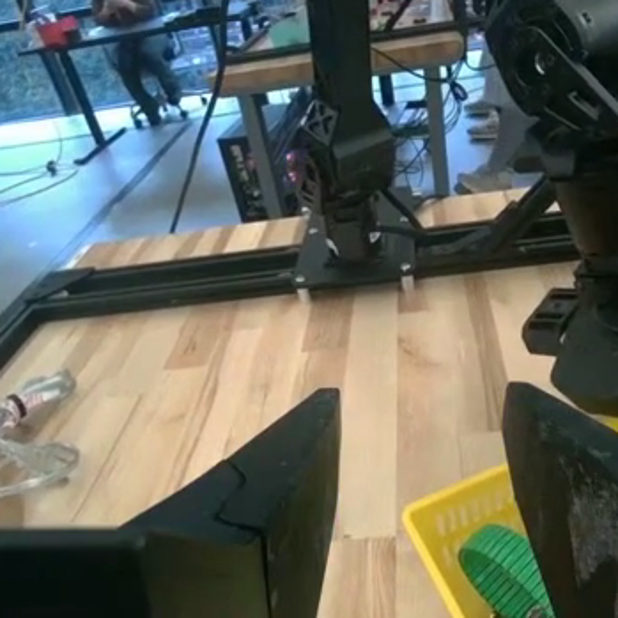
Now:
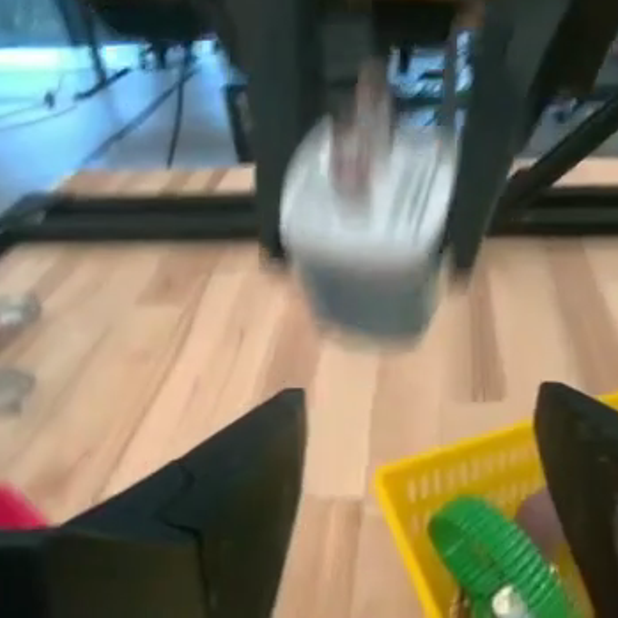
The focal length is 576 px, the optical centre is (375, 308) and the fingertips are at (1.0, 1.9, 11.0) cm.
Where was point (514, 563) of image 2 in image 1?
[537, 584]
